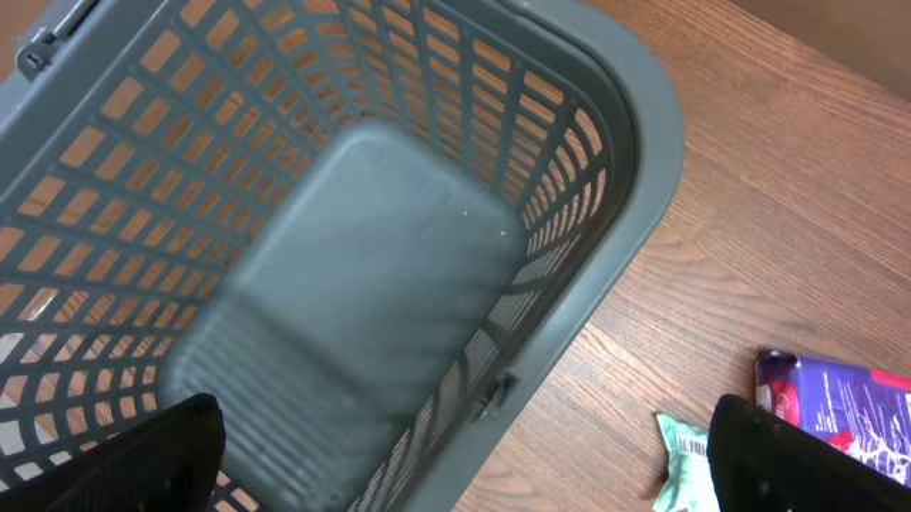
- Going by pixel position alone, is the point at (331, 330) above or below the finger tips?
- Above.
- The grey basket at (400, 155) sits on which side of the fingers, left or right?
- Left.
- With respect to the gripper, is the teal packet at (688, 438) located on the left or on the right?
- Right.
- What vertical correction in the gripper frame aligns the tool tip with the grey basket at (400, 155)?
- Down by 43mm.
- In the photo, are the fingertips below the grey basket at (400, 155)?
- Yes.
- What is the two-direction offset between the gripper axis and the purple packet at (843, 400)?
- Right by 321mm, down by 201mm.
